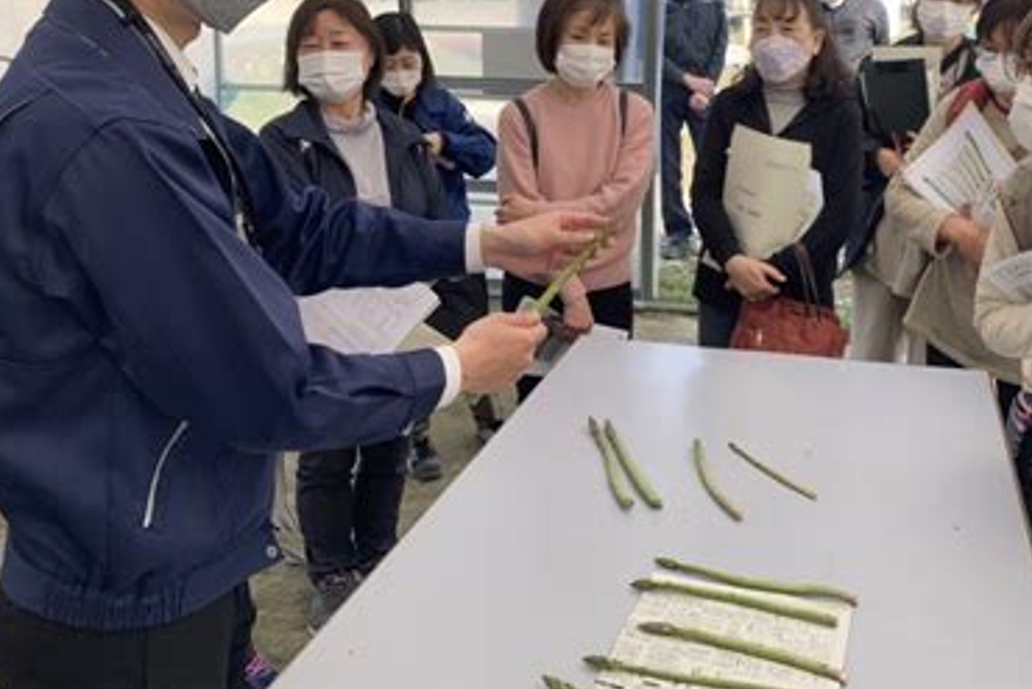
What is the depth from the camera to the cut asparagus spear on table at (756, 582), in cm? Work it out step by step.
Edge pixels: (654, 563), (857, 600)
Actual span across the view ~ 26.4 cm
Apparent span = sqrt((857 - 654)**2 + (600 - 563)**2) = 206 px
Focal length ~ 1080 px
Depth = focal length * actual span / apparent span = 1080 * 26.4 / 206 = 138.4 cm
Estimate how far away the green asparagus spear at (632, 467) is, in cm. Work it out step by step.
Edge pixels: (604, 421), (660, 509)
Actual span across the view ~ 16.3 cm
Apparent span = sqrt((660 - 604)**2 + (509 - 421)**2) = 104 px
Depth = focal length * actual span / apparent span = 1080 * 16.3 / 104 = 169.3 cm
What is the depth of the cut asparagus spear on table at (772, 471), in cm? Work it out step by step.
Edge pixels: (727, 445), (817, 499)
Actual span across the view ~ 16.4 cm
Apparent span = sqrt((817 - 727)**2 + (499 - 445)**2) = 105 px
Depth = focal length * actual span / apparent span = 1080 * 16.4 / 105 = 168.7 cm
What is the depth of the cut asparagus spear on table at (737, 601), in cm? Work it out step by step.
Edge pixels: (636, 580), (837, 617)
Actual span across the view ~ 25.4 cm
Apparent span = sqrt((837 - 636)**2 + (617 - 580)**2) = 204 px
Depth = focal length * actual span / apparent span = 1080 * 25.4 / 204 = 134.5 cm
